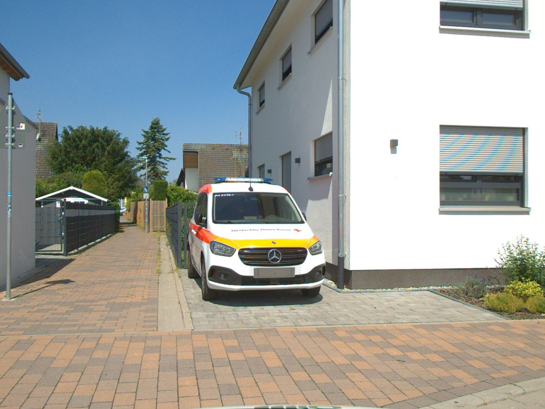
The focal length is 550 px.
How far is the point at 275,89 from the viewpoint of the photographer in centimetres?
1623

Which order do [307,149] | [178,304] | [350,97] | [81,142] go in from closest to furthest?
[178,304] < [350,97] < [307,149] < [81,142]

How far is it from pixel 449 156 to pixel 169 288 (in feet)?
17.8

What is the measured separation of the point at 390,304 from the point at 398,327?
1297 millimetres

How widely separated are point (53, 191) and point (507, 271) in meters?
30.1

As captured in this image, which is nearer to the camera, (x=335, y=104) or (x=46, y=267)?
(x=335, y=104)

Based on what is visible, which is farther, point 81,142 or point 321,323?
point 81,142

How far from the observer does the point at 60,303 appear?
7884mm

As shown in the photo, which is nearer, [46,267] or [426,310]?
[426,310]

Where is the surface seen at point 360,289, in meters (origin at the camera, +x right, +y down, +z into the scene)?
(1.48, 1.35, 9.20)

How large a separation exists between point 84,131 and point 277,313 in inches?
1562

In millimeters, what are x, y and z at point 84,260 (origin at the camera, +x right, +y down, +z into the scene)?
(-5006, 1429, 14647)

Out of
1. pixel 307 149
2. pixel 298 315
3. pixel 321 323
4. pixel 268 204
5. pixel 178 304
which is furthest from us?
pixel 307 149

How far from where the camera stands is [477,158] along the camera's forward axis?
9.76 meters

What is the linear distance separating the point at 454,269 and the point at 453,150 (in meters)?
1.98

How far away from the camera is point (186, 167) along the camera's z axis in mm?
64064

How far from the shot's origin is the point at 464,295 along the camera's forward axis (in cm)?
854

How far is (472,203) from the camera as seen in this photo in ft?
32.2

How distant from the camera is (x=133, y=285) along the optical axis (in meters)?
9.95

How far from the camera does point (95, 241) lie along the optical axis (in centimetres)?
2239

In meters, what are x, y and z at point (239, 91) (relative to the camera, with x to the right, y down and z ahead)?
(-1.21, -4.01, 20.43)

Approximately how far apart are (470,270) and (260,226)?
4.05 m

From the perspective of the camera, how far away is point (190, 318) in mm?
6774
